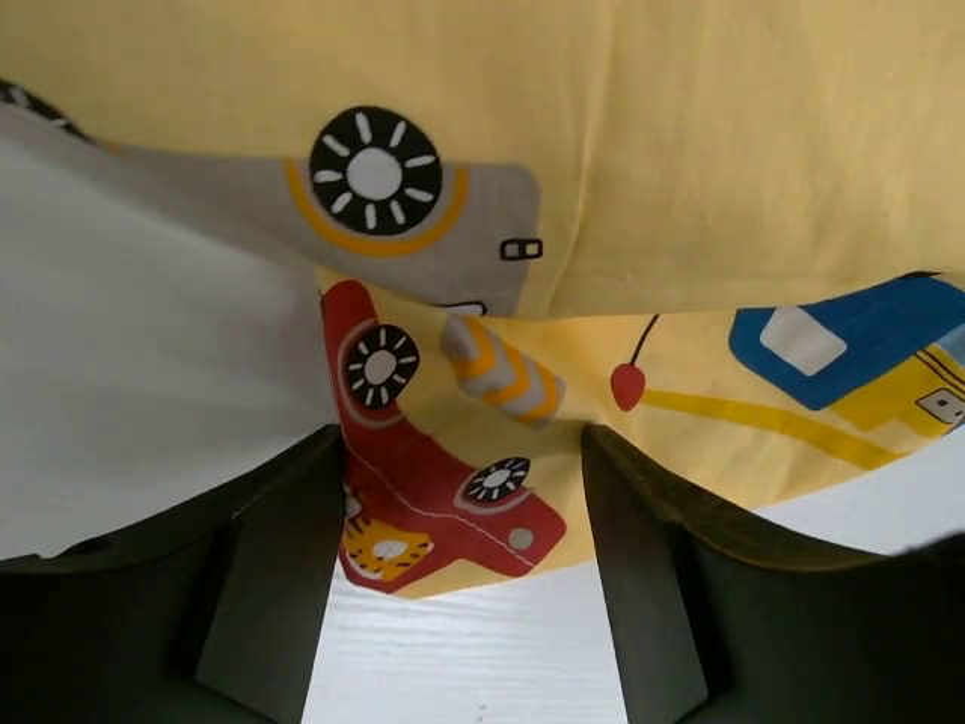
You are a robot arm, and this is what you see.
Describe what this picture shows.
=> Two black gripper fingers are at a folded piece of yellow fabric printed with cartoon vehicles, above a white surface.
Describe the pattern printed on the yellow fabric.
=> The yellow fabric is printed with colourful cartoon vehicles, including a red car with black and white wheels.
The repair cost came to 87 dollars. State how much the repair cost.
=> The repair cost 87 dollars.
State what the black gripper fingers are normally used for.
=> They are used for gripping and holding objects.
